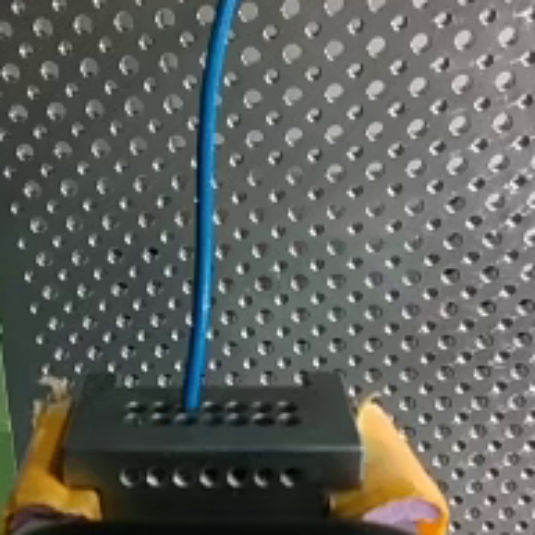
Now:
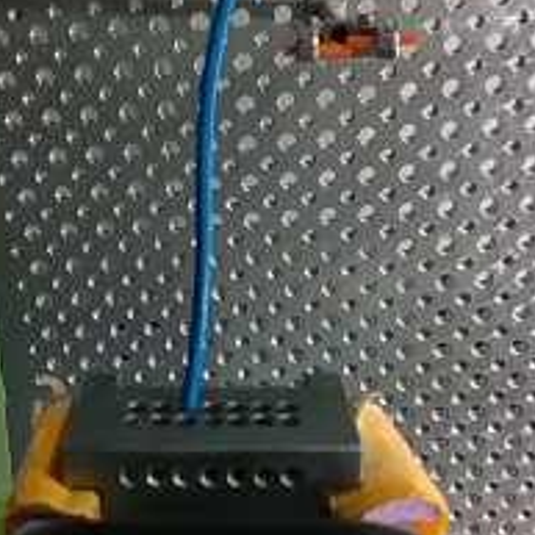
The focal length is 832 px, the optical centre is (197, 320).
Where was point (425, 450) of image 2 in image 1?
[431, 381]
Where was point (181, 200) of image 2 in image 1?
[180, 119]
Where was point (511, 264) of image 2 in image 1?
[525, 186]
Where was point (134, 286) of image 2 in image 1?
[132, 210]
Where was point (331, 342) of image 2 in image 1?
[336, 268]
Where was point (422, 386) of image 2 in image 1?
[429, 315]
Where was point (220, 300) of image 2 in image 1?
[221, 225]
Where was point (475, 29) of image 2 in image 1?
out of view
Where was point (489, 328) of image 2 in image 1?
[500, 253]
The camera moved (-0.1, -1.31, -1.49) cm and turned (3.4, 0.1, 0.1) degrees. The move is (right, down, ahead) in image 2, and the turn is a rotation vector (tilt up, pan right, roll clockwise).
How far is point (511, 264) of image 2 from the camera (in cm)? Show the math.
Match in image 1: (525, 186)
Lens distortion: small
With the camera's turn undone = (525, 186) rotated by (-3.4, -0.1, -0.1) degrees = (521, 236)
Parallax in y = 236 − 264 = -28 px
Pixels from centre = 236 − 320 = -84 px
Depth = (focal length × move down − pixels from centre × move ahead) ÷ parallax = (832 × (-1.31) − (-84) × (-1.49)) ÷ (-28) = (-1089.92 − 125.16) ÷ (-28) = -1215.08 ÷ (-28) = 43.4 cm
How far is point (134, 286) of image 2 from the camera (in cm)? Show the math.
Match in image 1: (132, 210)
Lens distortion: small
With the camera's turn undone = (132, 210) rotated by (-3.4, -0.1, -0.1) degrees = (131, 260)
Parallax in y = 260 − 286 = -26 px
Pixels from centre = 260 − 320 = -60 px
Depth = (focal length × move down − pixels from centre × move ahead) ÷ parallax = (832 × (-1.31) − (-60) × (-1.49)) ÷ (-26) = (-1089.92 − 89.4) ÷ (-26) = -1179.32 ÷ (-26) = 45.4 cm
